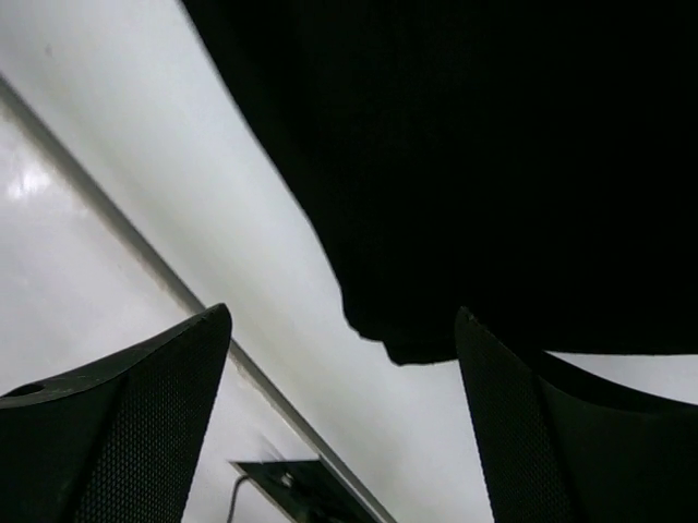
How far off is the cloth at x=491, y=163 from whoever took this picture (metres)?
Roughly 0.18 metres.
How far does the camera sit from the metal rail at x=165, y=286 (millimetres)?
Approximately 302 millimetres.
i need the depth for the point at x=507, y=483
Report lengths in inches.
That's 4 inches.
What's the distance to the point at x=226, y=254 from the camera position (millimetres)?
267 millimetres.
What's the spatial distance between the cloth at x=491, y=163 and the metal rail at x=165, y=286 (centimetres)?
~24 centimetres
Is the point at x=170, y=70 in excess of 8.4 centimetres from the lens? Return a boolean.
True
